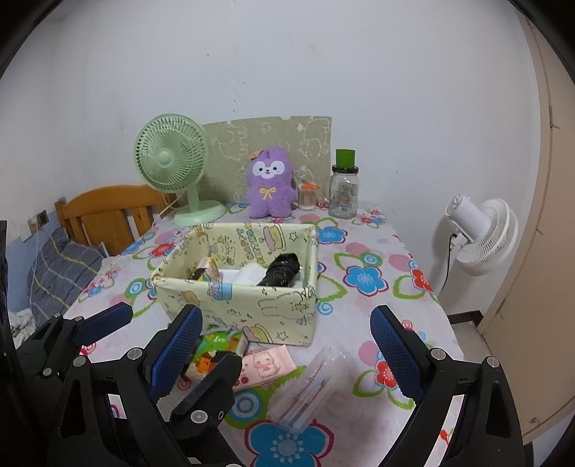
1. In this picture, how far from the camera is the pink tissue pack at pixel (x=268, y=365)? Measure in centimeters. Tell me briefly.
23.1 centimeters or so.
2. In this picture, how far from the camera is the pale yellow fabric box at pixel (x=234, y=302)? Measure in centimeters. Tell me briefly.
22.8 centimeters or so.
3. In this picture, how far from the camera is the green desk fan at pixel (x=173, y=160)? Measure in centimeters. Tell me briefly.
47.0 centimeters or so.
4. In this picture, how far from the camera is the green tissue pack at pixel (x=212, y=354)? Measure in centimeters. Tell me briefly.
22.0 centimeters or so.
